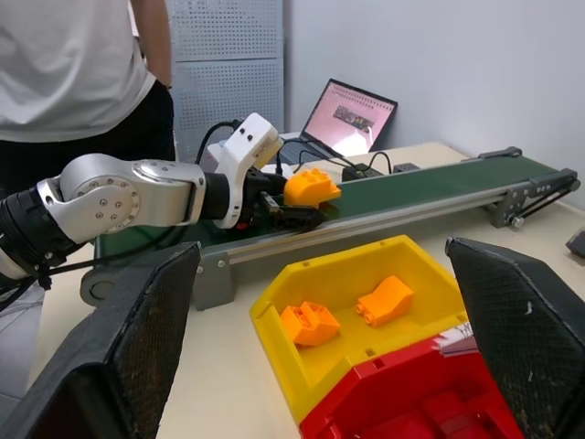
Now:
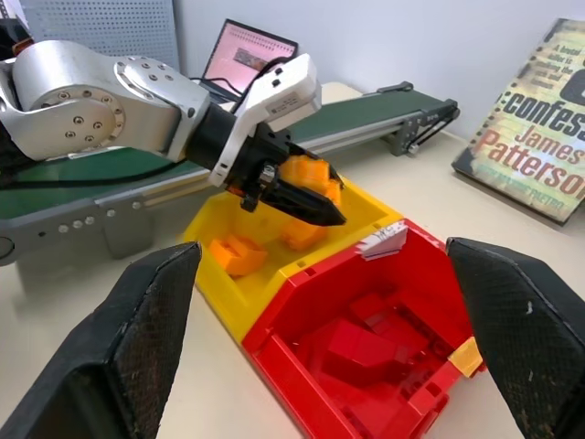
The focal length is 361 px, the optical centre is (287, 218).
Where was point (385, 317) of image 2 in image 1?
[464, 426]
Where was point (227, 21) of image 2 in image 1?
[330, 81]
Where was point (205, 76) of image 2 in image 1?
[305, 130]
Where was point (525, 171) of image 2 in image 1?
out of view
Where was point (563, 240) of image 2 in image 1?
out of view
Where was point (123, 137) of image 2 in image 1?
moved
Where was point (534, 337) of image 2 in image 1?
on the gripper
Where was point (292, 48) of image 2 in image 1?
[391, 107]
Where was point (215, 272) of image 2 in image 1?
[283, 341]
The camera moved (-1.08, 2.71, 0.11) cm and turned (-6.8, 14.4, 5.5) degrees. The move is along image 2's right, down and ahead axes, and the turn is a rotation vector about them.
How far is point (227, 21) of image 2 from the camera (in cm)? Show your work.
In image 1: (330, 81)
Lens distortion: small
Corrected for the turn = (330, 81) rotated by (6.8, -14.4, -5.5) degrees = (222, 29)
Parallax in y = 29 - 21 = 8 px, too small to triangulate
Estimated depth ≈ 110.7 cm
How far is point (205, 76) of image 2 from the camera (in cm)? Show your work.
In image 1: (305, 130)
Lens distortion: small
Corrected for the turn = (305, 130) rotated by (6.8, -14.4, -5.5) degrees = (201, 83)
Parallax in y = 83 - 76 = 7 px, too small to triangulate
Estimated depth ≈ 115.1 cm
